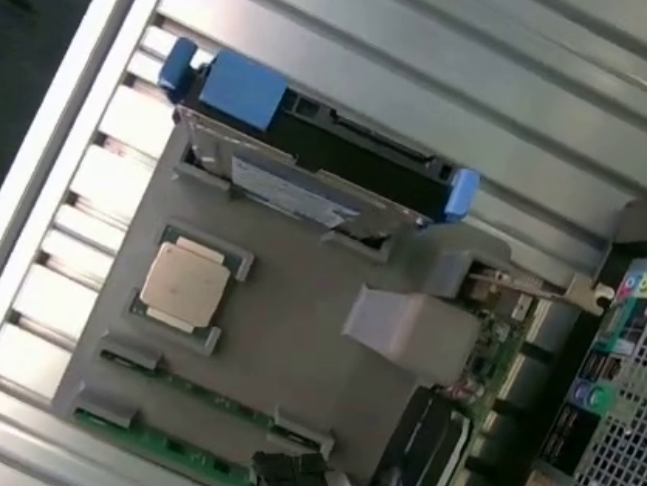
Depth-wise, which is further back, point [274, 339] or point [51, 3]?
1) point [274, 339]
2) point [51, 3]
2

Does the camera see point [27, 113] at a greater distance than the green ram near [171, 444]?
1) No
2) Yes
2

How far is point [387, 307] from where the picture was taken?
1) 91.6 centimetres
2) 29.9 centimetres
3) 160.2 centimetres
4) 52.4 centimetres
2

How far does the camera sit from point [104, 392]?
1) 118.4 centimetres
2) 63.9 centimetres
3) 34.5 centimetres
3

In this picture, how far from the camera is point [302, 214]?
1) 8.5 centimetres
2) 16.9 centimetres
3) 33.8 centimetres
3

What depth would a depth sensor at the camera report for point [547, 367]?
1) 67.3 centimetres
2) 38.6 centimetres
2

Can you estimate how far the green ram near [171, 444] is from point [547, 367]?
1) 23.4 centimetres
2) 5.5 centimetres
3) 11.4 centimetres
4) 48.1 centimetres
1

How far is point [104, 392] away from point [27, 113]?
1) 219.7 centimetres
2) 99.7 centimetres
3) 148.0 centimetres
4) 67.2 centimetres
2

